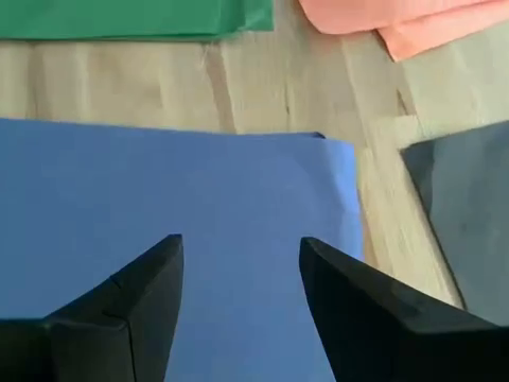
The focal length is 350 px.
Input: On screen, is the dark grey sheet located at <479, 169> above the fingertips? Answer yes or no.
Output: Yes
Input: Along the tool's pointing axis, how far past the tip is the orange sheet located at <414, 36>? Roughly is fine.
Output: Roughly 18 cm
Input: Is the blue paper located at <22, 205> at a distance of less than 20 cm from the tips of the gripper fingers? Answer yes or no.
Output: Yes
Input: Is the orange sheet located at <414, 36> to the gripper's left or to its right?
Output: Right
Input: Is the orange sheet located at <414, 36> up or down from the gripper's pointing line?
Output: Up
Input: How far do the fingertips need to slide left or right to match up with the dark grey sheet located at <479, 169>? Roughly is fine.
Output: 17 cm to the right
